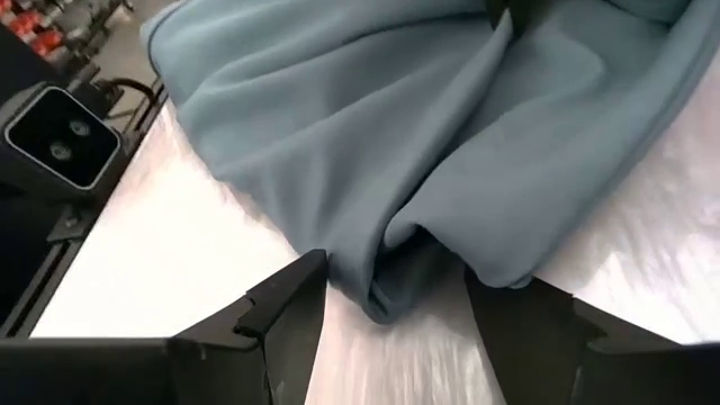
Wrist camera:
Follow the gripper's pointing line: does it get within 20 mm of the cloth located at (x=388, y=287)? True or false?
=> True.
